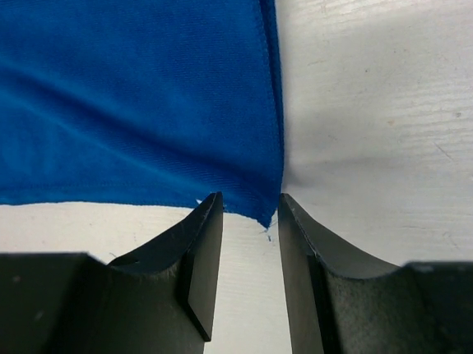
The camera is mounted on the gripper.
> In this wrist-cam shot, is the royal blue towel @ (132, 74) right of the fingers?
no
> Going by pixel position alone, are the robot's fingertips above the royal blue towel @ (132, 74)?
no
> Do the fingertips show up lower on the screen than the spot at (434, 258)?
no
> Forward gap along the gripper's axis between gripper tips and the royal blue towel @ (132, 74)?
~77mm
